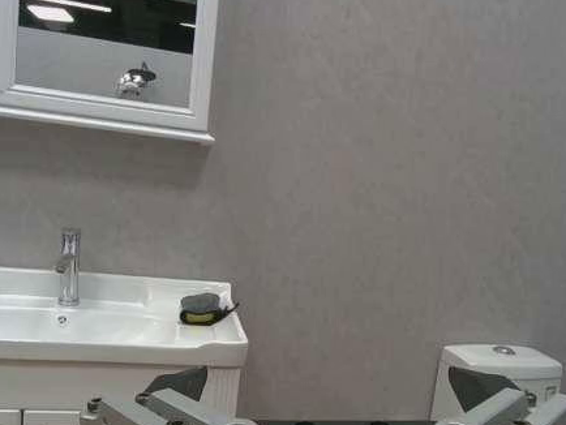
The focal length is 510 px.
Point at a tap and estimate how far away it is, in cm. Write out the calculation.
Pixel: (71, 236)
Edge pixels: (66, 305), (68, 228)
Span in the image = √((68 − 66)² + (305 − 228)²) = 77 px
Physical span ≈ 19.3 cm
Depth = focal length × physical span ÷ span in the image = 510 × 19.3 ÷ 77 = 127.8 cm
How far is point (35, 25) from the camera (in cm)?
113.4
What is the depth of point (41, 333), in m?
1.151
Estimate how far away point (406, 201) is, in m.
1.493
